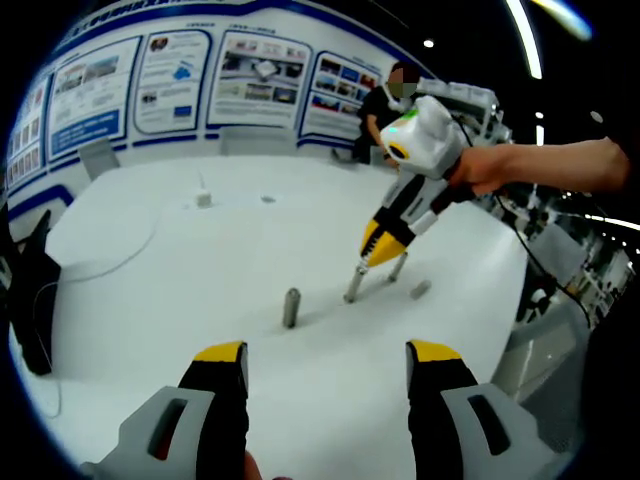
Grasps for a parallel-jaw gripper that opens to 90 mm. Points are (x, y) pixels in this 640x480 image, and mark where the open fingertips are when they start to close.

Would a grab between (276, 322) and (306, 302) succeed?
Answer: Yes

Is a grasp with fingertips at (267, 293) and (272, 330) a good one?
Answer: No

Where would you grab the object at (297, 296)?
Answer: [[267, 303], [316, 317]]

